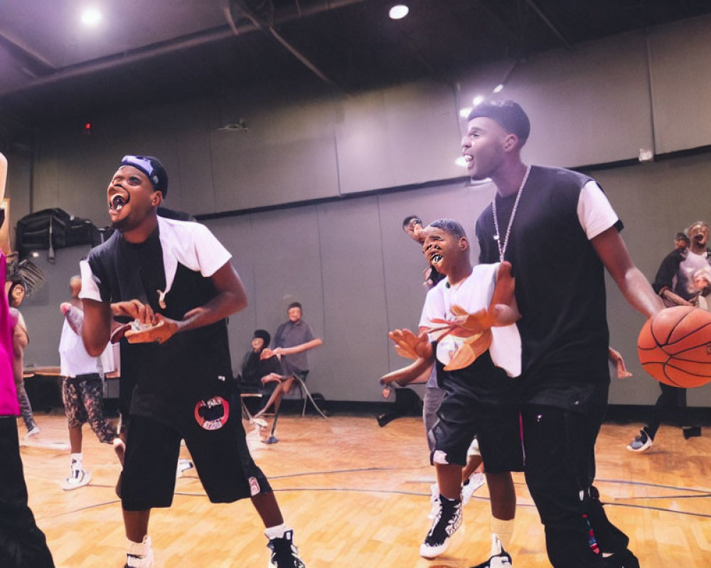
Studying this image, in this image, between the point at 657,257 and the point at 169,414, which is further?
the point at 657,257

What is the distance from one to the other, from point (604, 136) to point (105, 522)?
6.05 meters

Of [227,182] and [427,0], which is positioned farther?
[227,182]

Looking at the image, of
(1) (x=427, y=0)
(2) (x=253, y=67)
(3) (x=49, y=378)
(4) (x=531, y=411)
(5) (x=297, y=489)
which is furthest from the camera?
(3) (x=49, y=378)

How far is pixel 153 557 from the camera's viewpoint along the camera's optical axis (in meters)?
2.63

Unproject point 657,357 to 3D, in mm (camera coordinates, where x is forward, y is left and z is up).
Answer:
(1724, -898, -219)

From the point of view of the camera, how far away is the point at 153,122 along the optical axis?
29.4 ft

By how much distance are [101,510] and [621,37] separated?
675cm

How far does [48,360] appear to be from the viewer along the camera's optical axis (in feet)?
30.0

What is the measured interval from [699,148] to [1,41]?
8131mm

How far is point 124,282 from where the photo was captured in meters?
2.36

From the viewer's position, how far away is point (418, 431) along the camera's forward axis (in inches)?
252

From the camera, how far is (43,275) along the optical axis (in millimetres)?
9211

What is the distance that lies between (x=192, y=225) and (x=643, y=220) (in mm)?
5518

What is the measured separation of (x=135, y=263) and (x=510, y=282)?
1.49m

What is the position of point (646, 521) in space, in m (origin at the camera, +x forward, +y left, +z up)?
(3.19, -1.60, -1.31)

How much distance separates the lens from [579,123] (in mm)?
6559

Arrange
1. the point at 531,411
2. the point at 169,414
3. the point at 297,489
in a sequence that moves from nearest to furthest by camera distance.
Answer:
the point at 531,411 → the point at 169,414 → the point at 297,489

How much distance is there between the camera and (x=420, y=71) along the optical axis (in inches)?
290

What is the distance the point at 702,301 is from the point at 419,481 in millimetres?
3051

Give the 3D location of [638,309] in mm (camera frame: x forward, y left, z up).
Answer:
(1746, -852, -76)

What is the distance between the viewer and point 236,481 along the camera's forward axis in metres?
2.33

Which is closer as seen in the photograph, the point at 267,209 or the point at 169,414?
the point at 169,414
